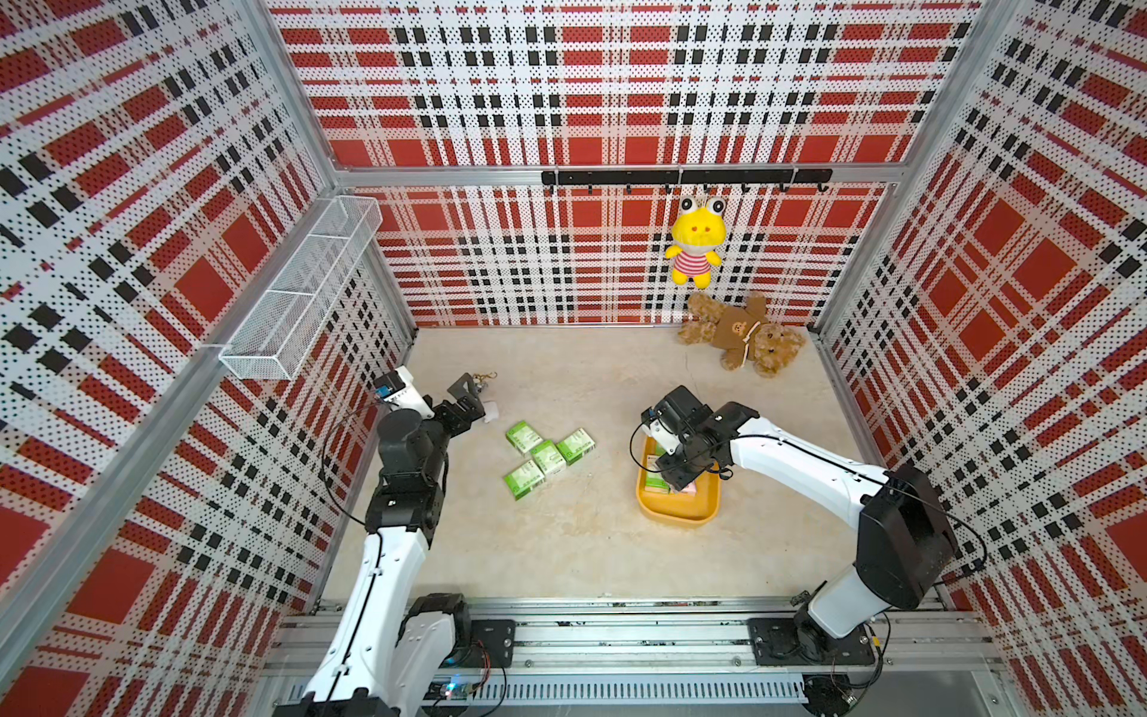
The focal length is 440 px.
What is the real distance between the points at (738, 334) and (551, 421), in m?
0.53
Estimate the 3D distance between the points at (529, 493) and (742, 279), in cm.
77.5
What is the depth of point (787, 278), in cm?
116.8
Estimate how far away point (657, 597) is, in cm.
81.3
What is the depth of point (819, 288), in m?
1.18
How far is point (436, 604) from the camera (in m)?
0.66
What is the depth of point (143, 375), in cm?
54.6
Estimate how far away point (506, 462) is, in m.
0.98
